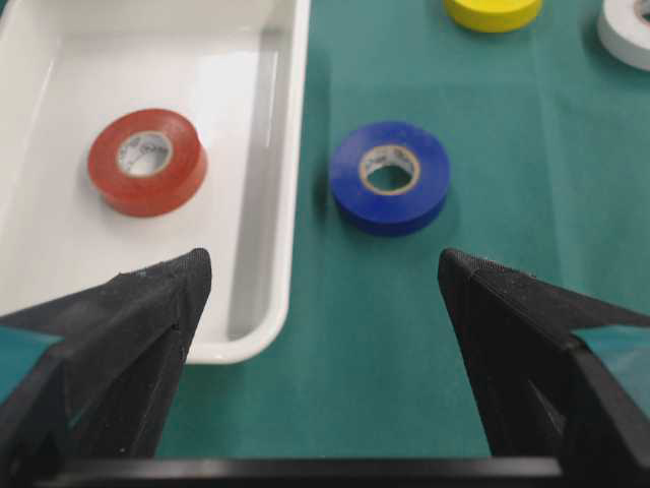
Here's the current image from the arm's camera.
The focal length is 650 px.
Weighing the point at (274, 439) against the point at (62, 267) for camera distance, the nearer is the point at (274, 439).
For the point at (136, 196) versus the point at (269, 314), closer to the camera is the point at (269, 314).
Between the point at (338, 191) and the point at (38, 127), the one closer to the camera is the point at (338, 191).
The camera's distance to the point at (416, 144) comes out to forty-one centimetres.
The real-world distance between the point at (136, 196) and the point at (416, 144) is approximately eighteen centimetres.
